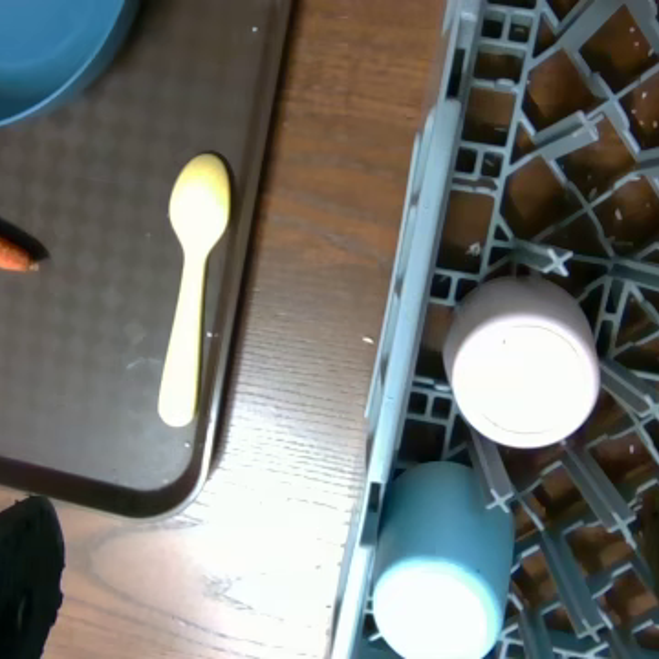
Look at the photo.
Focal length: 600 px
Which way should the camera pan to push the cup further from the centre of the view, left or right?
left
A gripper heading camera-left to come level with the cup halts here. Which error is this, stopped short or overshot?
overshot
